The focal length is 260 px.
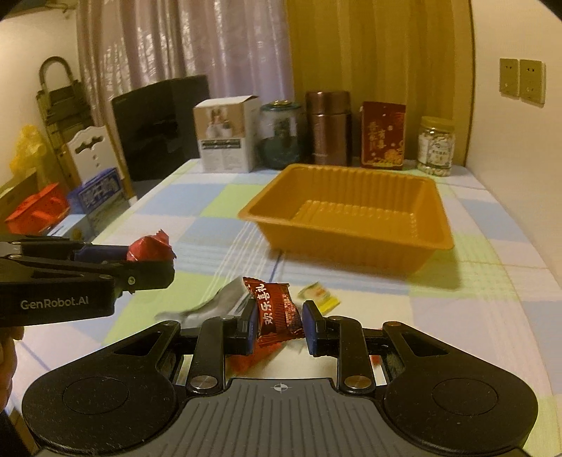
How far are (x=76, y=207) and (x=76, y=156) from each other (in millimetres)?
557

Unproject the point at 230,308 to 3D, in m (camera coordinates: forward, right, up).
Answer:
(0.272, -0.054, -0.069)

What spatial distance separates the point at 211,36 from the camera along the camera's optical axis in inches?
46.66

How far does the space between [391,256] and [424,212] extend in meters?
0.136

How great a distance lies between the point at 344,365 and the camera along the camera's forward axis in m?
0.065

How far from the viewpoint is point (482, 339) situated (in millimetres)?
209

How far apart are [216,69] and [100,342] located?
5.229 ft

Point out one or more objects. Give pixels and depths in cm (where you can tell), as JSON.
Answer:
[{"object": "black chair", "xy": [162, 116], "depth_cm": 77.1}, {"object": "small yellow packet", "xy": [320, 294], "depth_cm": 28.4}, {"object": "orange tray", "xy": [355, 232]}, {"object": "silver wrapper", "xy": [214, 306], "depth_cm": 26.7}, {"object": "dark red candy packet", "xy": [276, 311], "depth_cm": 13.5}]

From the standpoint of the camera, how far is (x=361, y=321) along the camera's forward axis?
0.857ft

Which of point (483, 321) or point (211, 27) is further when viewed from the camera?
point (211, 27)

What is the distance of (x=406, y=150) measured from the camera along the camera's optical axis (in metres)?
0.631

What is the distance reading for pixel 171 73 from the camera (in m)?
1.301

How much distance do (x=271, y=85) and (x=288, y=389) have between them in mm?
1562

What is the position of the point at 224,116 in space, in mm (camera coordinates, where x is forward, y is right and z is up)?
(557, -131, 296)

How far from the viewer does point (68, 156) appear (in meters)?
0.981

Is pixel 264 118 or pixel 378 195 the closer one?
pixel 378 195

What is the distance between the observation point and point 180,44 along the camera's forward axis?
1207mm

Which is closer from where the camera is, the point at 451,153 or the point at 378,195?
the point at 378,195
